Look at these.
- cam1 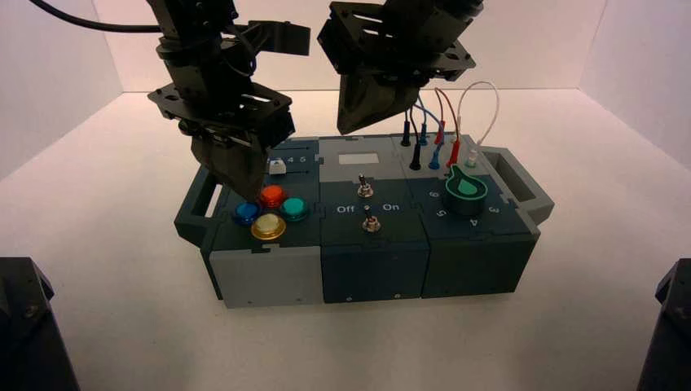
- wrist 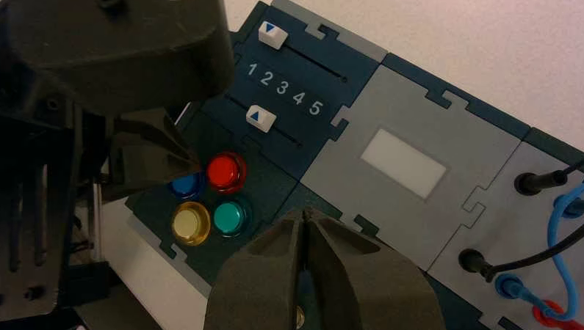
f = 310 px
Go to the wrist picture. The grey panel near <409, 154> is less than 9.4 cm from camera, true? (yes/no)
No.
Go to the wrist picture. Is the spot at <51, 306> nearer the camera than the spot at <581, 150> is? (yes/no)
Yes.
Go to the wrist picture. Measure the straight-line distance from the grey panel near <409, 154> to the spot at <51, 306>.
Around 19.5 cm, point to point.
